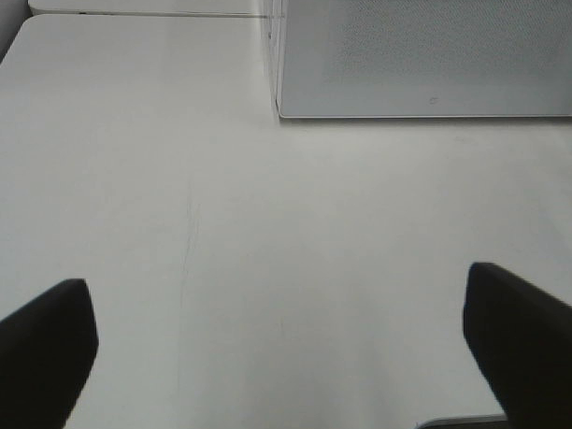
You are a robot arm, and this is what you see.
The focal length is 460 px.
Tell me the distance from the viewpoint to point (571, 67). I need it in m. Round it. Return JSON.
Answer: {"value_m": 0.52}
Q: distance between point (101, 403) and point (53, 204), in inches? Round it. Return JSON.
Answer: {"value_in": 8}
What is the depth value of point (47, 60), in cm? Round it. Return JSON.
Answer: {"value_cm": 61}
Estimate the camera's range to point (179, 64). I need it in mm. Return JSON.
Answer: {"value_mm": 616}
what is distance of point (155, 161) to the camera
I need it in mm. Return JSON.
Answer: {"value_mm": 503}
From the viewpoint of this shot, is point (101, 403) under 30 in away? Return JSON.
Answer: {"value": true}
